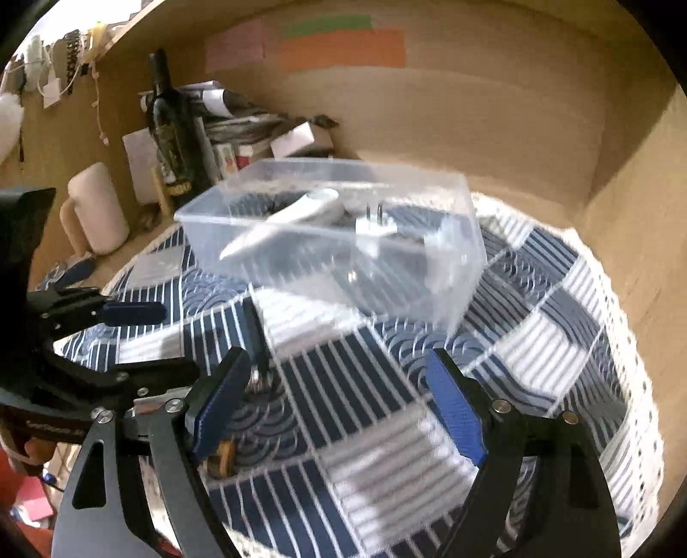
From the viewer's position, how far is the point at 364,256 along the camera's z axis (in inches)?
6.75

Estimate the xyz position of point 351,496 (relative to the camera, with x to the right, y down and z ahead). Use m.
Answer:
(0.008, 0.117, 0.112)

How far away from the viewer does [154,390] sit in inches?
4.09

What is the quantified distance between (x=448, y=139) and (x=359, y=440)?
38.5 cm

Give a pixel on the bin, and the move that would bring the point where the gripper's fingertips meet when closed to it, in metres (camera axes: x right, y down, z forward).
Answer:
[335, 240], offset (-0.002, -0.065, 0.041)

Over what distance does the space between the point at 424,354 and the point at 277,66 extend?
0.47m

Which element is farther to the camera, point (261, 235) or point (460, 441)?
point (261, 235)

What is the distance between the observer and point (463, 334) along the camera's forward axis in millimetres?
190

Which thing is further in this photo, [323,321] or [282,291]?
[282,291]

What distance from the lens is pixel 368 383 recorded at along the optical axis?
167 mm

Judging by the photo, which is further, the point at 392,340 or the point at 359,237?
the point at 392,340

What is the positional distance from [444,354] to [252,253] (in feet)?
0.54

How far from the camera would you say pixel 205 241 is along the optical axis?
0.22 metres

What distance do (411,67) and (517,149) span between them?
19.1cm

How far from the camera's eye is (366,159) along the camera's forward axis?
0.40 metres

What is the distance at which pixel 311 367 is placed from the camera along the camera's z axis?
0.583 ft

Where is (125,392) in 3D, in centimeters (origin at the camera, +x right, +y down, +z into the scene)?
(-10.1, 5.2, 8.9)

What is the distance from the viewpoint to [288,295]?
22.8 centimetres
